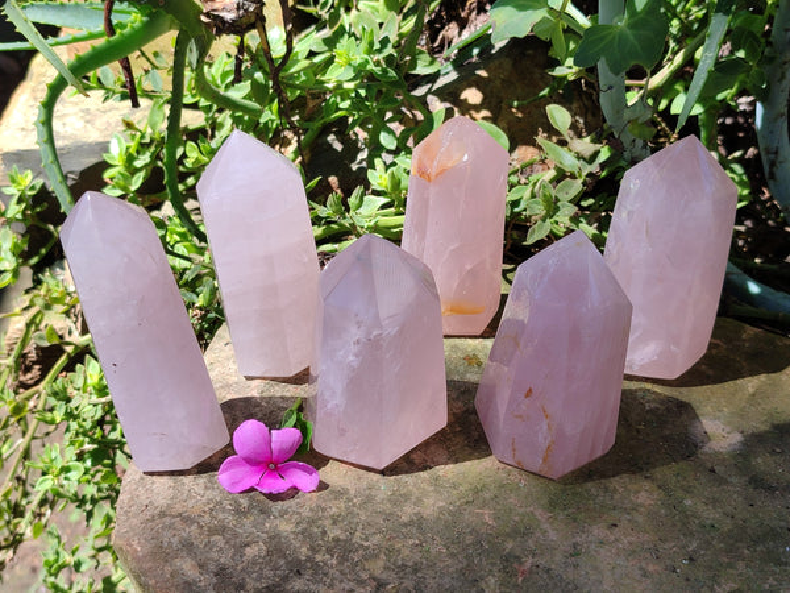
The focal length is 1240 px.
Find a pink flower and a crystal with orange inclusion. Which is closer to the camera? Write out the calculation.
Pink flower: at (266, 461), depth ~ 48.6 cm
Crystal with orange inclusion: at (460, 220), depth ~ 55.1 cm
Compare the depths: 48.6 < 55.1
Closer: pink flower
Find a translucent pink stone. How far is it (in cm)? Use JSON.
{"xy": [142, 334], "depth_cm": 47.5}
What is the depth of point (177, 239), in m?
0.67
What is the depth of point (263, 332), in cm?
53.4
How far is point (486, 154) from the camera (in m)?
0.54
